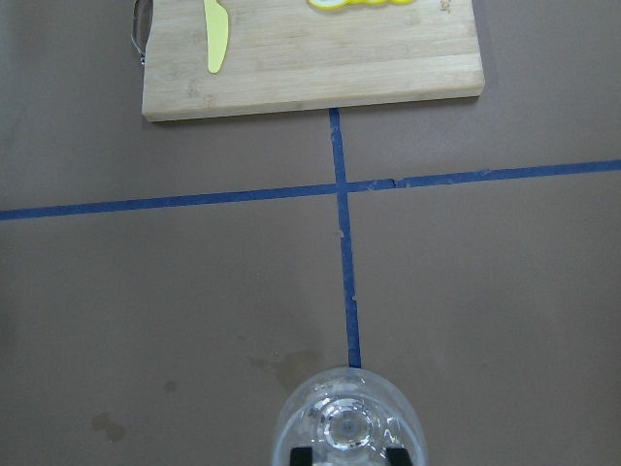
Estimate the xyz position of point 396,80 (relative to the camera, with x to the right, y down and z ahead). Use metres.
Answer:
(0.080, -0.144, 0.426)

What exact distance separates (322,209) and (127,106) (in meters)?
0.231

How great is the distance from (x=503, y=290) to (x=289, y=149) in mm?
233

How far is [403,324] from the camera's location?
15.17 inches

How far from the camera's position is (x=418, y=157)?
0.423 m

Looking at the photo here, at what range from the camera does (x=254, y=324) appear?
0.395 m

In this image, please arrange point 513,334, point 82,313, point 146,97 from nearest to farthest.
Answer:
point 513,334
point 82,313
point 146,97

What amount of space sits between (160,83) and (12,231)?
0.204 m

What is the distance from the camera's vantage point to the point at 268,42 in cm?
44.7

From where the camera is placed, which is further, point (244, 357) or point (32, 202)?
point (32, 202)

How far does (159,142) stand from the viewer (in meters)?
0.448

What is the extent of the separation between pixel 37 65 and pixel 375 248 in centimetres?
41.2

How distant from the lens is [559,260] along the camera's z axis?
1.277 ft

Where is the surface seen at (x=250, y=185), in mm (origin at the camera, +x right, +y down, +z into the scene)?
(-58, -44, 428)

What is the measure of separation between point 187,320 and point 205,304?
0.021 metres

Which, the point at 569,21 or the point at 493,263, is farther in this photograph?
the point at 569,21

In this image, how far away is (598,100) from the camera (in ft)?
1.389

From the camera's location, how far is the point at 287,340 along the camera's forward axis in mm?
389

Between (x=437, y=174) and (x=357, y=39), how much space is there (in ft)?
0.508

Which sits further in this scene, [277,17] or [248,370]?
[277,17]

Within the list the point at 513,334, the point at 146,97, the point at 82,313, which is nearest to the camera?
the point at 513,334

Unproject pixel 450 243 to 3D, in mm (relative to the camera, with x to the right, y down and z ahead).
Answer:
(124, 10, 400)

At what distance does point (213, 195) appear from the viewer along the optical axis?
0.429 m
